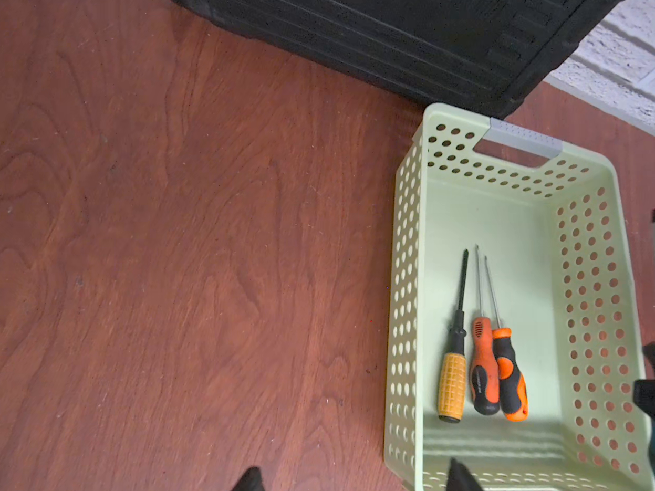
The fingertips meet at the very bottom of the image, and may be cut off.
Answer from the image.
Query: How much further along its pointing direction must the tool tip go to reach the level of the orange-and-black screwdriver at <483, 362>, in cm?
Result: 20 cm.
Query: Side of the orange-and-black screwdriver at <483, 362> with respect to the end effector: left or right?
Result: Right.
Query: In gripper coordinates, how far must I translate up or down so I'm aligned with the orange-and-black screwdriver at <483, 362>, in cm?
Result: 13 cm down.
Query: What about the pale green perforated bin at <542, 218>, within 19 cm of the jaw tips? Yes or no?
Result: No.
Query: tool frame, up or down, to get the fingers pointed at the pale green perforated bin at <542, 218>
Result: Down.
